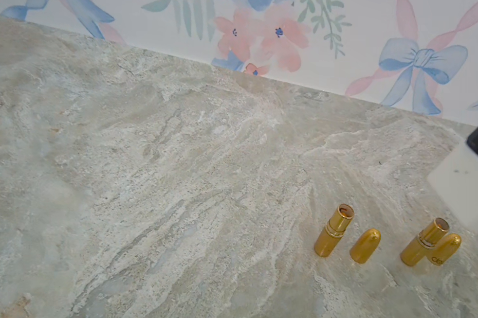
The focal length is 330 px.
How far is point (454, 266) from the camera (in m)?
0.37
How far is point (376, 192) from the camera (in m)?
0.42
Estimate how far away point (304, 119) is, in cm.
47.9
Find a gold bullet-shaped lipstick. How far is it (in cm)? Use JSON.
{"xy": [367, 241], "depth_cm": 32.2}
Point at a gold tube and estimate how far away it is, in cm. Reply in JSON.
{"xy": [332, 233], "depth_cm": 30.8}
